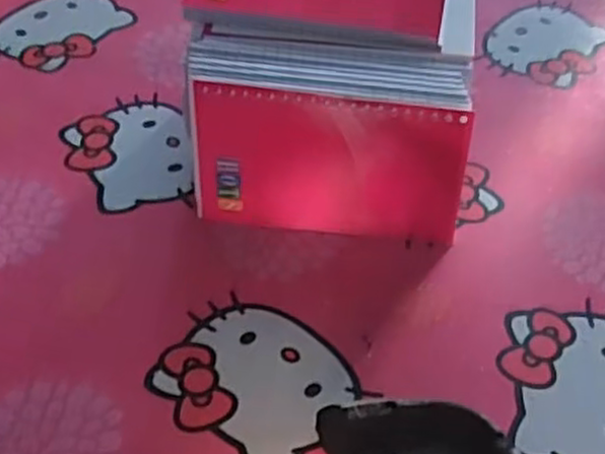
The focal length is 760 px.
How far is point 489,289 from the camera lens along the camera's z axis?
0.371 metres

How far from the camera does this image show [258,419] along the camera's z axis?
33.2 centimetres

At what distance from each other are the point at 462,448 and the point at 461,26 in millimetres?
205

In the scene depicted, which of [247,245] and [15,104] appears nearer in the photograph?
[247,245]

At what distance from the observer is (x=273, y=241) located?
1.289ft

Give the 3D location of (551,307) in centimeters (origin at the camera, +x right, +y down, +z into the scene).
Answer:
(12.2, 3.9, 36.4)

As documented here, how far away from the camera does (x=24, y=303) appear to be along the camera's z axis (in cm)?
37.2

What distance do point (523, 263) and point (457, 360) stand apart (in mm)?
67

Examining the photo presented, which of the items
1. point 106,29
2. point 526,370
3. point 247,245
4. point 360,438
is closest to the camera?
point 360,438

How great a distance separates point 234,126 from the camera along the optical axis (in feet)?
1.201

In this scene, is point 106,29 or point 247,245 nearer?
point 247,245

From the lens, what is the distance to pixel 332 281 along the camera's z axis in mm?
378

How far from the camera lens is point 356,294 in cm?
37.3

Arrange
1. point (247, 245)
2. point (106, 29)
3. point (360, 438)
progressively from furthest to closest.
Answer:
point (106, 29), point (247, 245), point (360, 438)

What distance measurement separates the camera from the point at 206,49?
0.369 metres

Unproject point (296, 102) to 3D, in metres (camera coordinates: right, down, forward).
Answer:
(-0.002, -0.058, 0.354)

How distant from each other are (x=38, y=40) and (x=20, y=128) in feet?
0.274

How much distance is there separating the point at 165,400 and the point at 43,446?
5.3cm

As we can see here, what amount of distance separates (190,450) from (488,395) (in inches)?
5.22

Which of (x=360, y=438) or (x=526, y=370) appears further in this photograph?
(x=526, y=370)

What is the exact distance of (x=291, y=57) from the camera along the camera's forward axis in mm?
364

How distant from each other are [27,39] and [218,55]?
194 mm

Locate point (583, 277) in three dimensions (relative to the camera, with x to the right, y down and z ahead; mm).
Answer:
(142, 26, 374)
